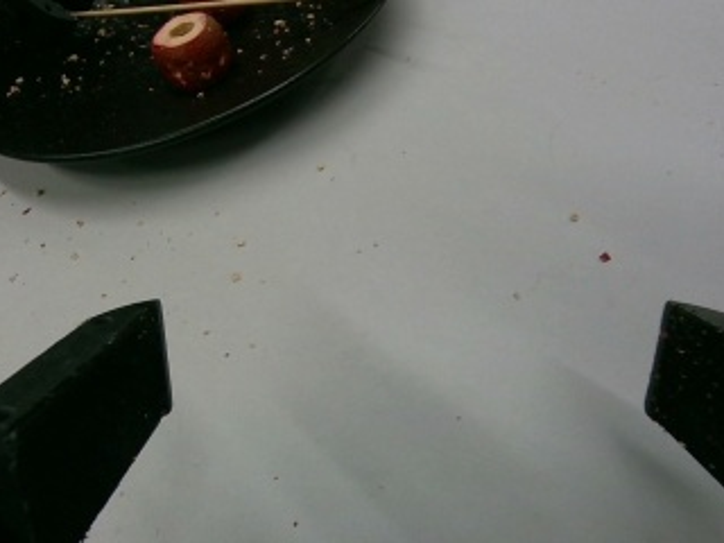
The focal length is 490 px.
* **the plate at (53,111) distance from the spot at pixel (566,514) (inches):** 9.2
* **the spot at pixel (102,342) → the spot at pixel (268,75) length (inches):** 5.5
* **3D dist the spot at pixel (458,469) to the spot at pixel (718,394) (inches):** 2.2
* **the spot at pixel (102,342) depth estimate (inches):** 2.8
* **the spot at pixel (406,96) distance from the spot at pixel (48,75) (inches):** 6.7
